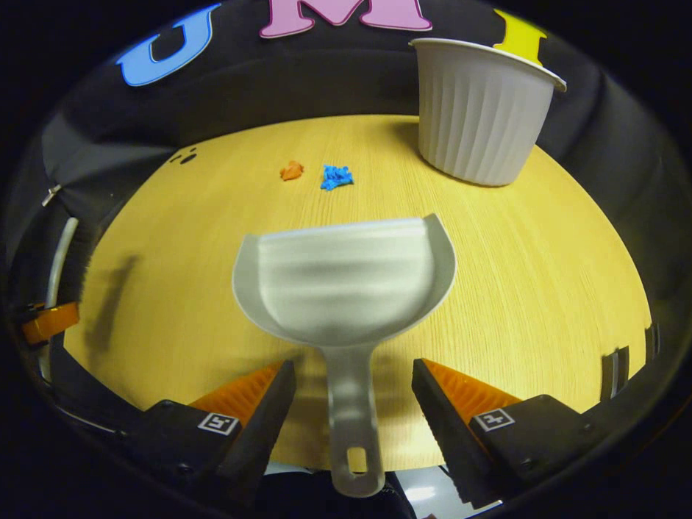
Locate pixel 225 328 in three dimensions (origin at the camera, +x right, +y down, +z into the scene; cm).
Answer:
(-11.5, 7.4, 19.5)

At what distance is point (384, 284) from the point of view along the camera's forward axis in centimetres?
20.8

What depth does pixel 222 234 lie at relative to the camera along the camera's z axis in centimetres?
26.8

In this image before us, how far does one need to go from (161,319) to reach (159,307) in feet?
0.063

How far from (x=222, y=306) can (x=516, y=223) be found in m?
0.362

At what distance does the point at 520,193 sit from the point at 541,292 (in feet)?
0.628

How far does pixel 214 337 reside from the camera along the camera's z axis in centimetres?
18.9

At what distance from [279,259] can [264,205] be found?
111mm

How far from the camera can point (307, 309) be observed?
0.658 ft

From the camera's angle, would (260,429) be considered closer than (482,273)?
Yes

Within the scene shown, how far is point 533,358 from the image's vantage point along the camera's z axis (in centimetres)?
14.7

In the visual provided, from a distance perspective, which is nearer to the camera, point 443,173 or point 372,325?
point 372,325

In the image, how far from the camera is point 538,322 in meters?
0.167

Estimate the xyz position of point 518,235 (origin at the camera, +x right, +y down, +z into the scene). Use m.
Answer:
(0.210, -0.035, 0.231)

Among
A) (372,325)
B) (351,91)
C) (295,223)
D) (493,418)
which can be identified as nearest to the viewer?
(493,418)

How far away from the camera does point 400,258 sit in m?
0.221

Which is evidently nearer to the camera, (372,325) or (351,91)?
(372,325)

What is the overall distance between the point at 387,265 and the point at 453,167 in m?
0.201

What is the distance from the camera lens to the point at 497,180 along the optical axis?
26.9cm

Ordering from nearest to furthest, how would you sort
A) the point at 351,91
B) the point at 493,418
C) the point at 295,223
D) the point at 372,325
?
the point at 493,418 < the point at 372,325 < the point at 295,223 < the point at 351,91

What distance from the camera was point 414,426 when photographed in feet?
0.434

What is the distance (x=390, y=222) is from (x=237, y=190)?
0.802 feet

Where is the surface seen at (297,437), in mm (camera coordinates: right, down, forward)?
(-40, 160, 134)
